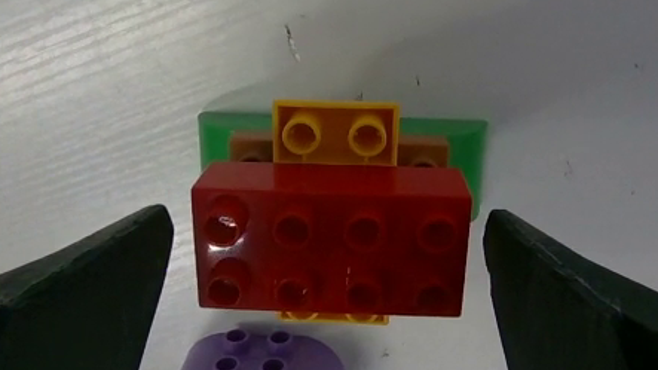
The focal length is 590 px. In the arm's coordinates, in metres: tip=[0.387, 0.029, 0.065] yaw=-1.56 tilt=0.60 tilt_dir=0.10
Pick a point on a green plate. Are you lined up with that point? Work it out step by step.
Green plate: at (464, 134)
Spot straight below the gripper: (325, 221)
Gap right in the picture ≈ 0.040 m
Gap up in the picture ≈ 0.013 m
Picture right, in the arm's axes = (cos(yaw), sin(yaw)) = (cos(-1.56), sin(-1.56)) = (0.011, -1.000)
Picture up, in the arm's axes = (-sin(yaw), cos(yaw)) = (1.000, 0.011)
Move = gap right × picture right + gap up × picture up = 0.040 × (0.011, -1.000) + 0.013 × (1.000, 0.011) = (0.013, -0.040) m
Target = tip + move = (0.387, 0.029) + (0.013, -0.040) = (0.400, -0.011) m
Length of the move = √(0.013² + (-0.040)²) = 0.042 m
Lined up (within 0.02 m)? 0.042 ≥ 0.02, so no
